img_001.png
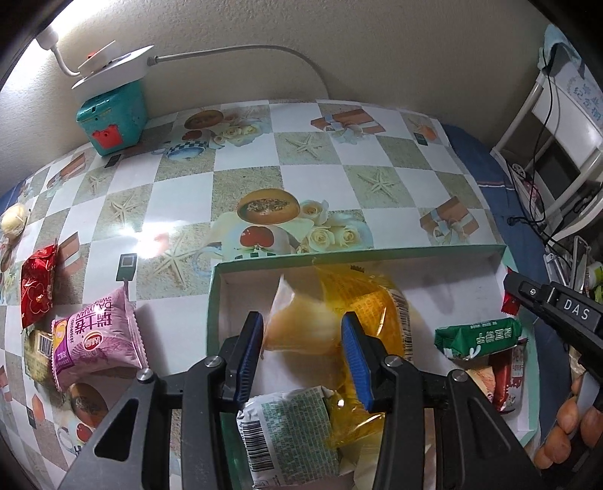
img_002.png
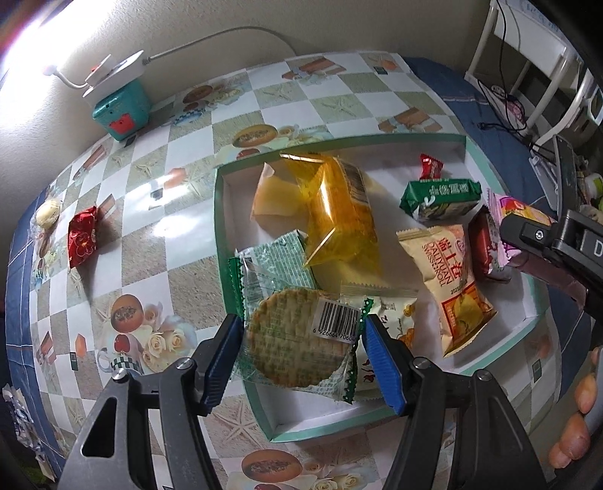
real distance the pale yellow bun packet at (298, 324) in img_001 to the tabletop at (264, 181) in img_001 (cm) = 14.3
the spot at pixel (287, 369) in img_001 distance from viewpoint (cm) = 13.8
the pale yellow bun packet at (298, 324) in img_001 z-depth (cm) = 11.4
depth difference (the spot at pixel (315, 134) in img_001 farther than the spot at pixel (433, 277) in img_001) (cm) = 6.6
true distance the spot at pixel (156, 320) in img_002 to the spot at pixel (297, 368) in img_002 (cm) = 15.5
